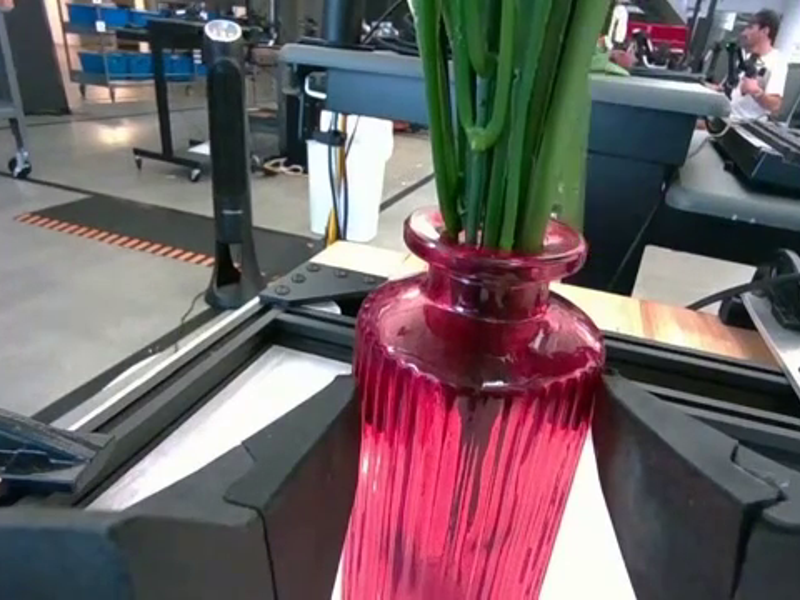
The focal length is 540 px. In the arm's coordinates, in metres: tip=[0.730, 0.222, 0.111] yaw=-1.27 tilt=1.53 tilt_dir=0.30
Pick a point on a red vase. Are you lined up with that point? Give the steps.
Red vase: at (472, 435)
Where the gripper would land if it went straight down: (473, 399)
Error right in the picture ≈ -0.001 m
Error up in the picture ≈ -0.014 m
Picture right, in the arm's axes = (cos(yaw), sin(yaw)) = (cos(-1.27), sin(-1.27)) = (0.296, -0.955)
Picture up, in the arm's axes = (-sin(yaw), cos(yaw)) = (0.955, 0.296)
Move = error right × picture right + error up × picture up = -0.001 × (0.296, -0.955) + (-0.014) × (0.955, 0.296) = (-0.014, -0.003) m
New position = tip + move = (0.730, 0.222) + (-0.014, -0.003) = (0.716, 0.219) m
Length of the move = √((-0.014)² + (-0.003)²) = 0.014 m
Lined up (within 0.02 m)? 0.014 < 0.02, so yes
